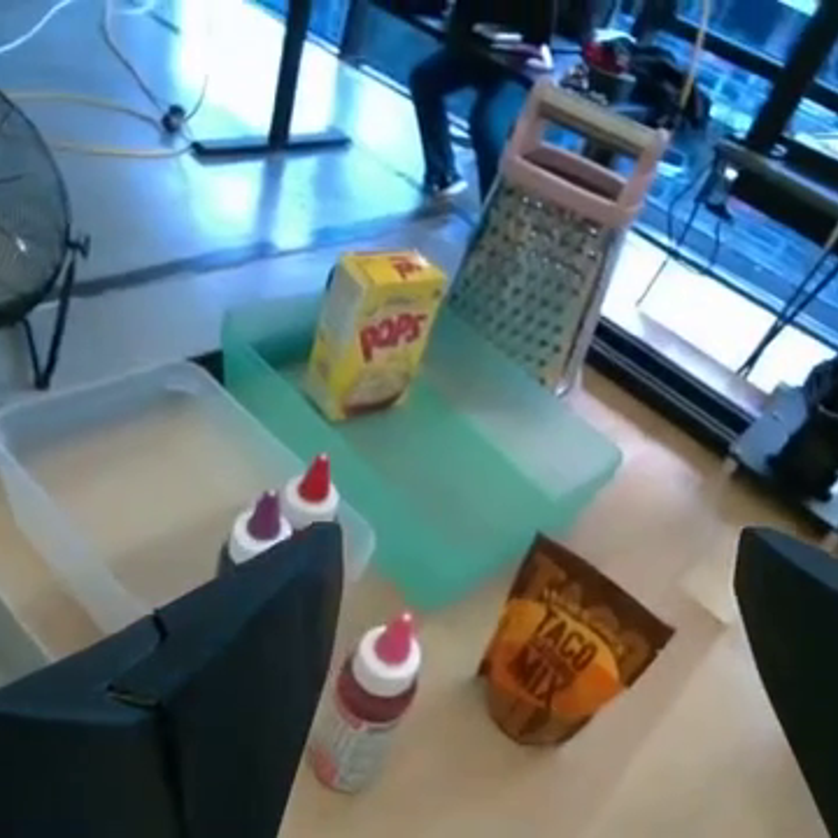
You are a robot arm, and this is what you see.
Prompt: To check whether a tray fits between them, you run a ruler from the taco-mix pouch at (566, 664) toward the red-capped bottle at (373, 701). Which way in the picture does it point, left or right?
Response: left

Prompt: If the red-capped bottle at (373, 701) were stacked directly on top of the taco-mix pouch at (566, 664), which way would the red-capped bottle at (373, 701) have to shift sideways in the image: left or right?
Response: right

